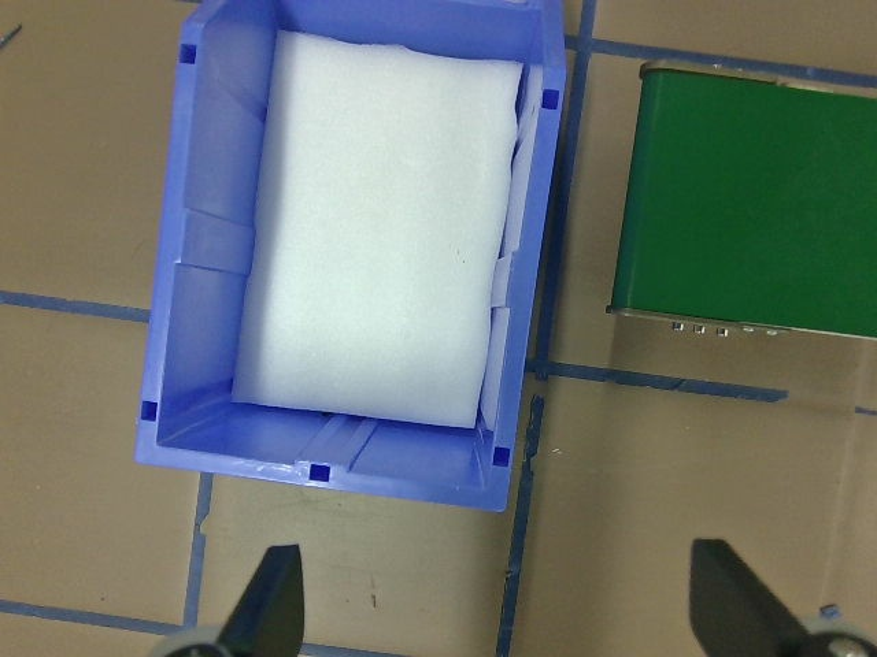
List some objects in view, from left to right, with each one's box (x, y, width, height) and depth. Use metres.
blue plastic bin: [136, 0, 430, 511], 0.369 m
white foam sheet: [233, 31, 288, 396], 0.432 m
green metal box: [610, 63, 267, 274], 0.390 m

